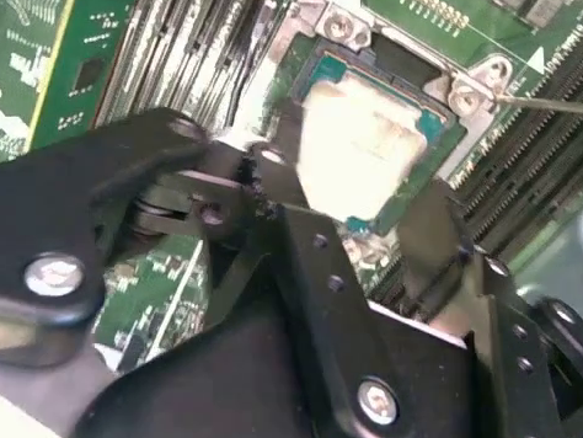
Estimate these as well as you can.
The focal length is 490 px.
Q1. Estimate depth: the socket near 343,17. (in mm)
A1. 139 mm

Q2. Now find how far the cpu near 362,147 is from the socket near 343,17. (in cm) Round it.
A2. 4 cm

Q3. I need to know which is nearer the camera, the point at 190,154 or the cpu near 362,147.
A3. the point at 190,154

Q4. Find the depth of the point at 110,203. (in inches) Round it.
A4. 3 in

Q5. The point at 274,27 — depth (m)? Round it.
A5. 0.14 m

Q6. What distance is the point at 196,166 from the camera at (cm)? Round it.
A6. 10 cm

